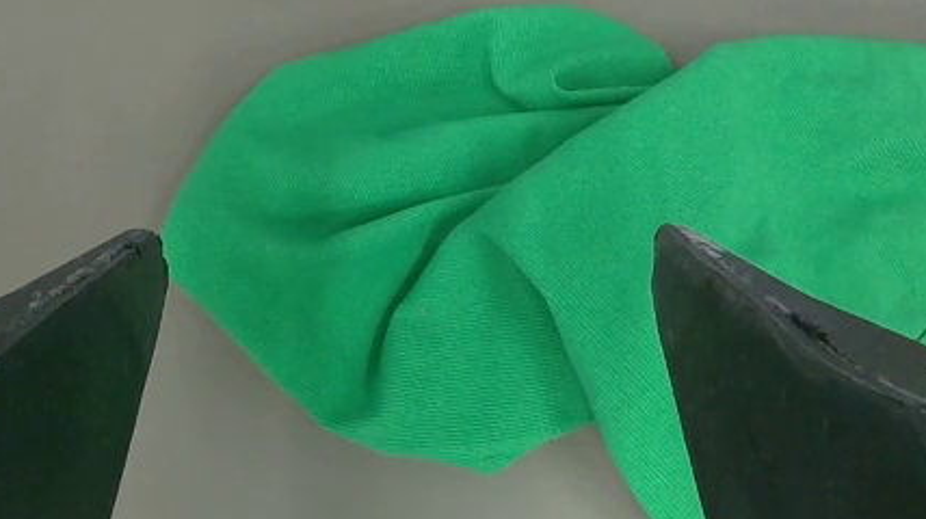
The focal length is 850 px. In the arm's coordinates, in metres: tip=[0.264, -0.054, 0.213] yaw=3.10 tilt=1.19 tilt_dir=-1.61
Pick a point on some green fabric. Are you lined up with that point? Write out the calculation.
Green fabric: at (418, 223)
Going straight down, the gripper lands at: (416, 336)
Offset right in the picture ≈ 0.001 m
Offset up in the picture ≈ 0.039 m
Picture right, in the arm's axes = (cos(yaw), sin(yaw)) = (cos(3.10), sin(3.10)) = (-0.999, 0.042)
Picture up, in the arm's axes = (-sin(yaw), cos(yaw)) = (-0.042, -0.999)
Move = offset right × picture right + offset up × picture up = 0.001 × (-0.999, 0.042) + 0.039 × (-0.042, -0.999) = (-0.003, -0.039) m
Target = tip + move = (0.264, -0.054) + (-0.003, -0.039) = (0.261, -0.093) m
Distance to move = √((-0.003)² + (-0.039)²) = 0.039 m
Lined up (within 0.02 m)? 0.039 ≥ 0.02, so no
